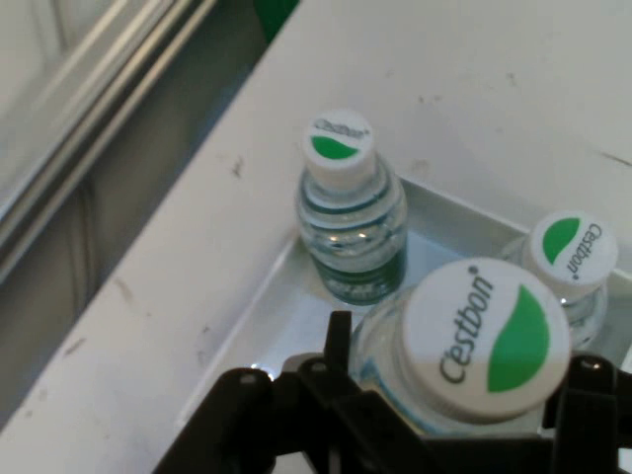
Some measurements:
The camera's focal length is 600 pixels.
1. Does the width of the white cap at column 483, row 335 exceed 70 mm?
no
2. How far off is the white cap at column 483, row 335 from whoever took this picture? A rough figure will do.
It's about 0.14 m away.
